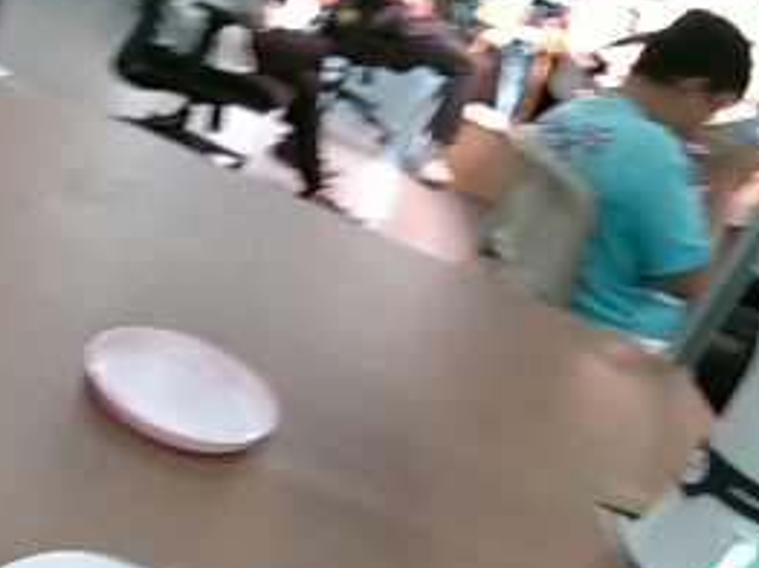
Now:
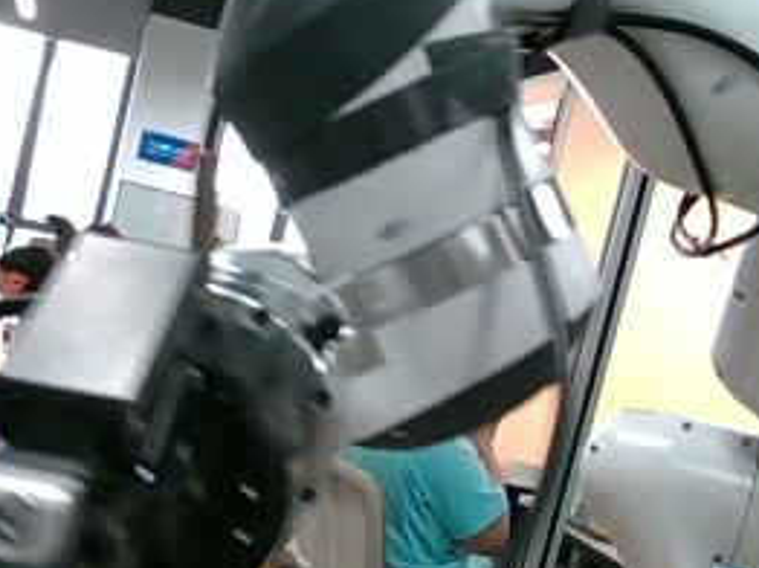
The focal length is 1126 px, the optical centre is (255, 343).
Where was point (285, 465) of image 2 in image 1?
moved
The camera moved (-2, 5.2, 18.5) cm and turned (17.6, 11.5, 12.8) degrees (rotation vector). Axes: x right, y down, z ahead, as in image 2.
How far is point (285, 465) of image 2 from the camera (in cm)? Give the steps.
In image 1: it moved, so can't triangulate
Estimated depth ≈ 32.9 cm
